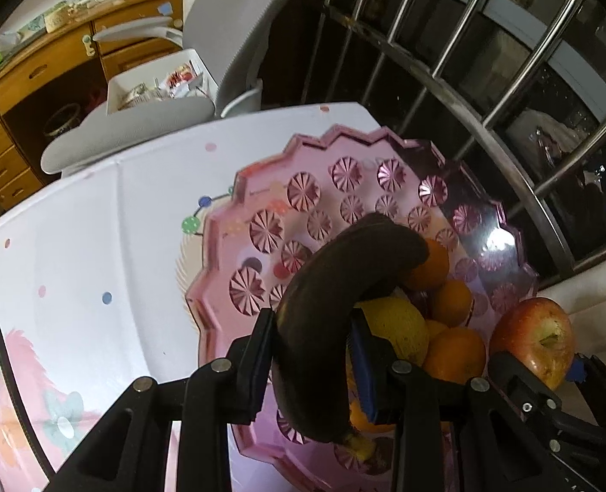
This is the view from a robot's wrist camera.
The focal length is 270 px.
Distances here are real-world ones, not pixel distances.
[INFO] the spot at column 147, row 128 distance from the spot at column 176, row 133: 4 cm.
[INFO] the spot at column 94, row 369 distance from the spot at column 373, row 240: 23 cm.
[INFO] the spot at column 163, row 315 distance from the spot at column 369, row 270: 16 cm.
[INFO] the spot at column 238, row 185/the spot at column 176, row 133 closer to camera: The spot at column 238, row 185.
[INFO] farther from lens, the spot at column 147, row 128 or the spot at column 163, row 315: The spot at column 147, row 128.
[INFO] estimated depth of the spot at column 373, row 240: 12 cm.
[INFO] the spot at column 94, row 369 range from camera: 15 cm.
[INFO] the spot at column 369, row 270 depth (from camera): 12 cm.
